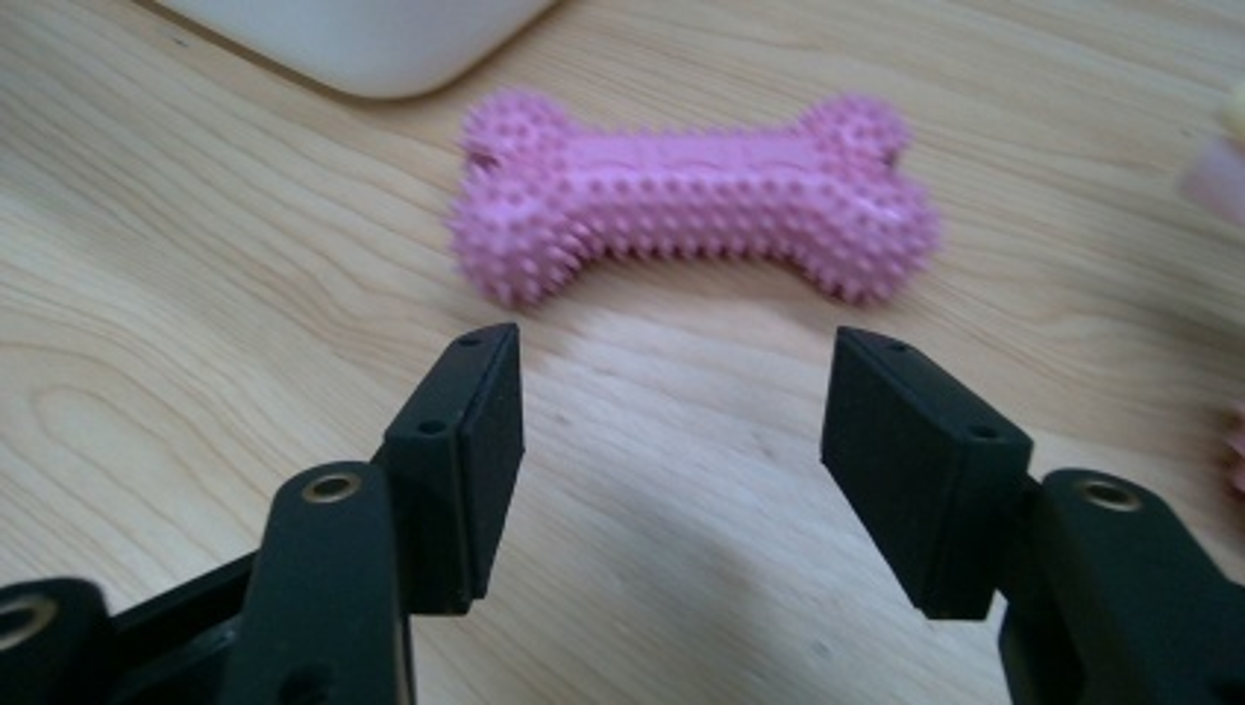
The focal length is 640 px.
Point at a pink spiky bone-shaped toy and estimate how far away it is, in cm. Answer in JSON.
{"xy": [794, 192], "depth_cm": 15.1}
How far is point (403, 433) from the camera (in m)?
0.071
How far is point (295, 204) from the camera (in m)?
0.180
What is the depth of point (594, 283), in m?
0.167
